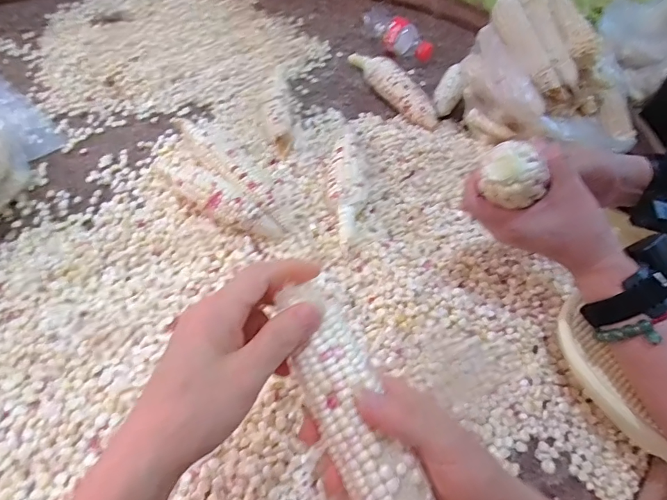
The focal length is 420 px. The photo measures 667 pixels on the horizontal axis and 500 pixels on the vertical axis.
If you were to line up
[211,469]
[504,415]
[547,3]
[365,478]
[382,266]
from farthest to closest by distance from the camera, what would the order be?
[547,3] → [382,266] → [504,415] → [211,469] → [365,478]

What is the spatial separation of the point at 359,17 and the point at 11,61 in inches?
25.73

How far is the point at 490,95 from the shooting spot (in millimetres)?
597

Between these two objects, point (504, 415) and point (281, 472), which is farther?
point (504, 415)

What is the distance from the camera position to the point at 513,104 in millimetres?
559

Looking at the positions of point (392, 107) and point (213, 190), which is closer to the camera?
point (213, 190)

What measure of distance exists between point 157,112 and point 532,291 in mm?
591

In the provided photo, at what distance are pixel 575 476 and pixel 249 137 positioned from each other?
0.552 meters

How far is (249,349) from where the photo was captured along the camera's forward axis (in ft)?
0.701

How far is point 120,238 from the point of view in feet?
1.650

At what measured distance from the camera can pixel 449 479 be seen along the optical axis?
0.219 m

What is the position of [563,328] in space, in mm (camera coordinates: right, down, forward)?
(221, 76, 408)

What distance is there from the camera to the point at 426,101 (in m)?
0.681

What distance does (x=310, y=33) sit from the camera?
86.8 centimetres

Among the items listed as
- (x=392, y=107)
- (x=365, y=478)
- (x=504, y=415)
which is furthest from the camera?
(x=392, y=107)

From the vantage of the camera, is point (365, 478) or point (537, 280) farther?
point (537, 280)

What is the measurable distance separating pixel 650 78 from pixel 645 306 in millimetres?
495

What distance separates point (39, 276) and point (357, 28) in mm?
749

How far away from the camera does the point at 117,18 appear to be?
31.43 inches

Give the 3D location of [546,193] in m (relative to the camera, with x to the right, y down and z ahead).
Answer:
(0.177, -0.047, 0.353)

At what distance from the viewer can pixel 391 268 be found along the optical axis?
0.474 meters

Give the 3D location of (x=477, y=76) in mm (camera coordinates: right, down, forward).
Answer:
(208, -251, 612)

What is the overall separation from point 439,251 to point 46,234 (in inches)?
18.82
